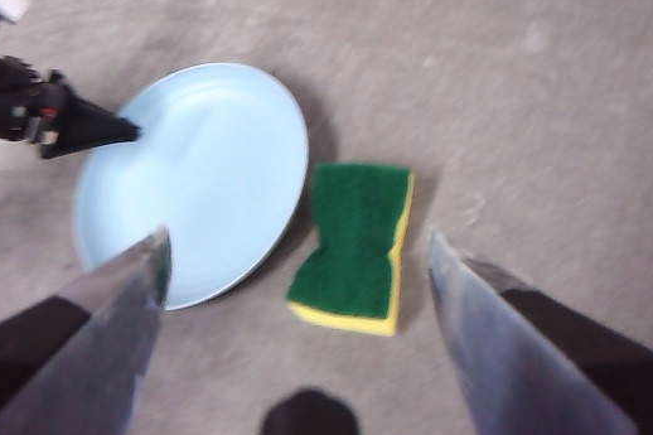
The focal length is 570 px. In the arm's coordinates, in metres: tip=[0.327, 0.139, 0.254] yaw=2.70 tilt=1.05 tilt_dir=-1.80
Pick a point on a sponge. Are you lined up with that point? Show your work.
Sponge: at (346, 288)
Where the gripper would land if lowered vertically: (442, 427)
Gap right in the picture ≈ -0.043 m
Gap up in the picture ≈ 0.072 m
Picture right, in the arm's axes = (cos(yaw), sin(yaw)) = (cos(2.70), sin(2.70)) = (-0.904, 0.427)
Picture up, in the arm's axes = (-sin(yaw), cos(yaw)) = (-0.427, -0.904)
Move = gap right × picture right + gap up × picture up = -0.043 × (-0.904, 0.427) + 0.072 × (-0.427, -0.904) = (0.008, -0.083) m
Target = tip + move = (0.327, 0.139) + (0.008, -0.083) = (0.335, 0.056) m
Length of the move = √(0.008² + (-0.083)²) = 0.083 m
Lined up (within 0.02 m)? 0.083 ≥ 0.02, so no
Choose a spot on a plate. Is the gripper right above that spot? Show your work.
Plate: at (213, 168)
Where the gripper would land if lowered vertically: (442, 427)
Gap right in the picture ≈ -0.153 m
Gap up in the picture ≈ 0.193 m
Picture right, in the arm's axes = (cos(yaw), sin(yaw)) = (cos(2.70), sin(2.70)) = (-0.904, 0.427)
Picture up, in the arm's axes = (-sin(yaw), cos(yaw)) = (-0.427, -0.904)
Move = gap right × picture right + gap up × picture up = -0.153 × (-0.904, 0.427) + 0.193 × (-0.427, -0.904) = (0.056, -0.240) m
Target = tip + move = (0.327, 0.139) + (0.056, -0.240) = (0.383, -0.101) m
Length of the move = √(0.056² + (-0.240)²) = 0.246 m
Lined up (within 0.02 m)? 0.246 ≥ 0.02, so no
